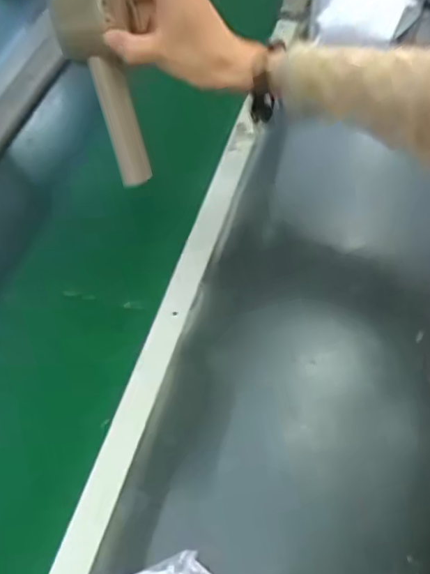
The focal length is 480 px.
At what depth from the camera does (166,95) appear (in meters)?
0.503

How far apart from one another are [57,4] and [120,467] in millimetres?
396

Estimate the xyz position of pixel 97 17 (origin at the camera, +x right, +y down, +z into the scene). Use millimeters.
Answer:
(-96, -209, 507)

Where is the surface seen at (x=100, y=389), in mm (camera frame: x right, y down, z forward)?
(-138, 135, 578)

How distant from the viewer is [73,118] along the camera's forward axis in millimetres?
786

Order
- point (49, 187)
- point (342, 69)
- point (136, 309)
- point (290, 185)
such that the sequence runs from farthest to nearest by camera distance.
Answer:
1. point (49, 187)
2. point (290, 185)
3. point (136, 309)
4. point (342, 69)

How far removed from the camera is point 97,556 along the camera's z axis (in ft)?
1.180

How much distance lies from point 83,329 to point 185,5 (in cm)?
30.7

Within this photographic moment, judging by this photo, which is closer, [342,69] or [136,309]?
[342,69]

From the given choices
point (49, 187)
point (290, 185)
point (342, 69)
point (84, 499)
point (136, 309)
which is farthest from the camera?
point (49, 187)

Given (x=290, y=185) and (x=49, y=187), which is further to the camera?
(x=49, y=187)

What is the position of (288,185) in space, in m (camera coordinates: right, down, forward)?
(0.100, -0.111, 0.677)

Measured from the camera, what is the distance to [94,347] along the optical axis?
22.16 inches

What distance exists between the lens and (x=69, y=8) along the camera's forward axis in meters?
0.504

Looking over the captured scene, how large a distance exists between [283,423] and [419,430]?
0.145 metres

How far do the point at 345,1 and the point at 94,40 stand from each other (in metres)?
0.480

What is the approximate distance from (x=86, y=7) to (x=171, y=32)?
0.248 feet

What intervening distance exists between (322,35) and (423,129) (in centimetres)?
40.3

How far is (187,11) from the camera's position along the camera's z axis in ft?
1.615

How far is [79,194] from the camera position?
767mm

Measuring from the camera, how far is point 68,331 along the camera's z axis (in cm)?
54.7

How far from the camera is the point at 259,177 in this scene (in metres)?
0.657
